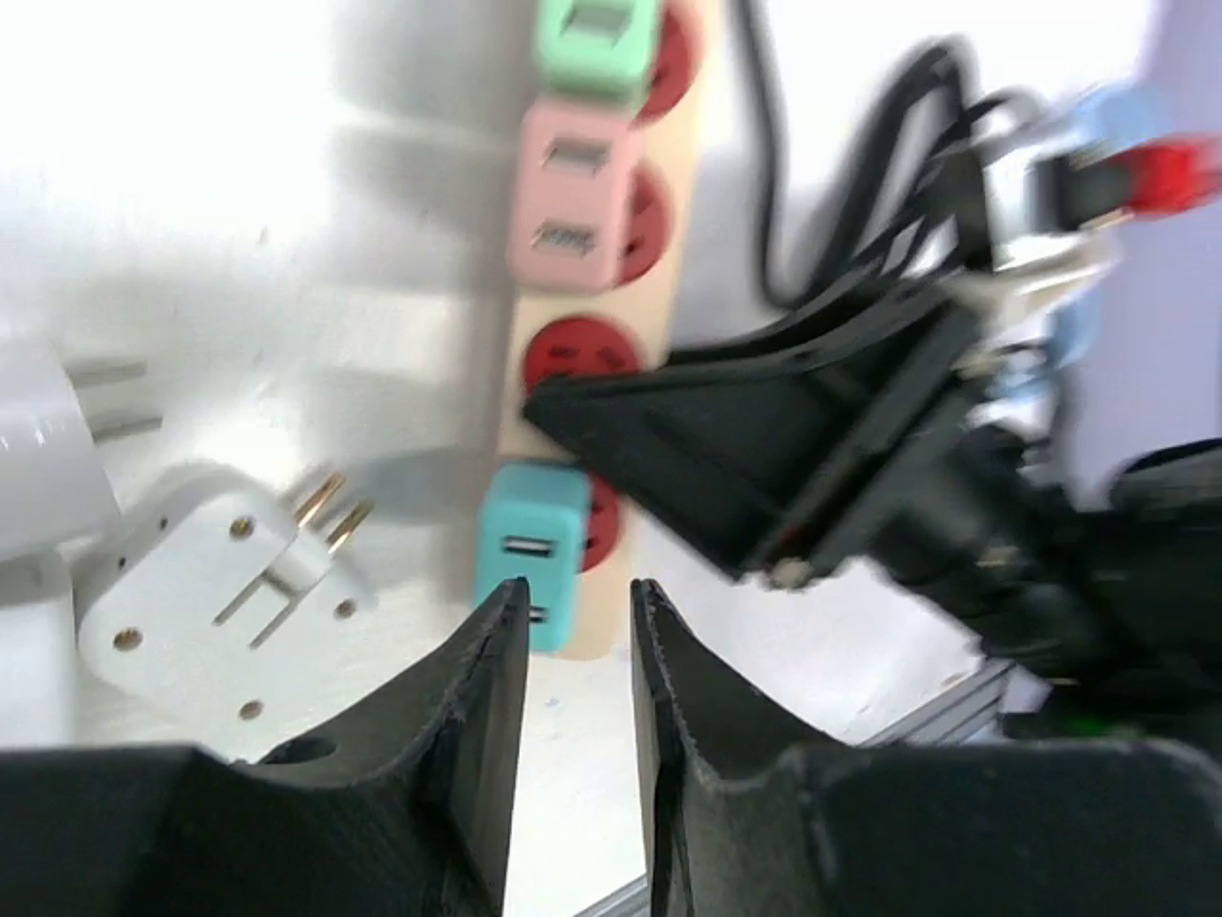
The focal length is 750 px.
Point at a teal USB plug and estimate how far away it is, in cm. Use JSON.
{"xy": [537, 505], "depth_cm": 18.8}
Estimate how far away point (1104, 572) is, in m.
0.210
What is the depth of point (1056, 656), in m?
0.238
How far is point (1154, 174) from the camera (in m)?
0.202
